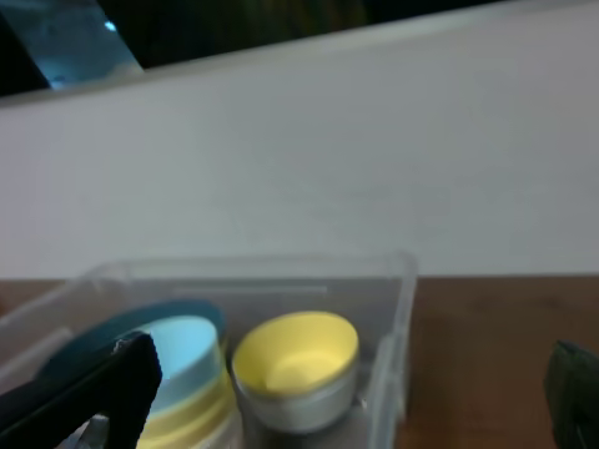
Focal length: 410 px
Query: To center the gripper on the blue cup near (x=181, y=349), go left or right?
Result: The blue cup near (x=181, y=349)? left.
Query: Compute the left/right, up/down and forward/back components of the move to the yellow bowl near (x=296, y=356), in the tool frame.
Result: Move the gripper 5.5 centimetres left, 23.8 centimetres down and 26.3 centimetres forward.
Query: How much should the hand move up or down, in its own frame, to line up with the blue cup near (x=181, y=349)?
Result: In the gripper frame, the vertical correction needed to align with the blue cup near (x=181, y=349) is 11.7 centimetres down.
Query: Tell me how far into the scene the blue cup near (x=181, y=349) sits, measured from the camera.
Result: 26.8 centimetres or so.
